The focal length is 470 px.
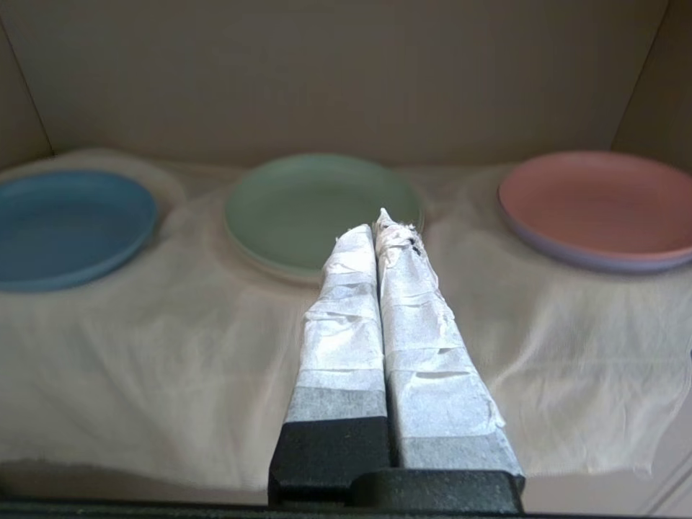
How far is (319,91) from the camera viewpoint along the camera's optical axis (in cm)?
59.2

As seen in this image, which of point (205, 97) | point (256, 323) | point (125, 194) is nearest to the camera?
point (256, 323)

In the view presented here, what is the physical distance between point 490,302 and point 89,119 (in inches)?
22.20

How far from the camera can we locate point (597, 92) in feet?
1.939

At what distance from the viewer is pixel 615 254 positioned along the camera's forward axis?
38.8 centimetres

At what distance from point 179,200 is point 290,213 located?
0.130m

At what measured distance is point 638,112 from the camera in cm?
57.8

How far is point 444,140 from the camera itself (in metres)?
0.628

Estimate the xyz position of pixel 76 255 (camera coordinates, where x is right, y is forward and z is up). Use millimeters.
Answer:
(-256, 436, 4)

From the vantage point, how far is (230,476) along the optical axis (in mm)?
451

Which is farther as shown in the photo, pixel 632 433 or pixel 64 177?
pixel 64 177

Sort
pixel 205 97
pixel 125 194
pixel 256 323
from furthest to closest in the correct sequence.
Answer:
1. pixel 205 97
2. pixel 125 194
3. pixel 256 323

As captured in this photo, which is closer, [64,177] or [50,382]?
[50,382]

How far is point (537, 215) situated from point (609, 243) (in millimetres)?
69

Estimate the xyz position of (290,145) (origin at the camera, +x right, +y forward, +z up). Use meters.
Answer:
(-0.075, 0.633, 0.156)

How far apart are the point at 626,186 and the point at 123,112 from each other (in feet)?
2.025

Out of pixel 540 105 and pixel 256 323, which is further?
pixel 540 105

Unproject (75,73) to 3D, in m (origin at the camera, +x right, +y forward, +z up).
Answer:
(-0.345, 0.582, 0.238)

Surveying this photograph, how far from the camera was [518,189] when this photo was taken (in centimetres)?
48.6

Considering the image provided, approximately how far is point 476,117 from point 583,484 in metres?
0.465

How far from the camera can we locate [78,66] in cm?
57.7

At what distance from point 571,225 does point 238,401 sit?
0.355 metres

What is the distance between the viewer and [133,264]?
43.1 cm
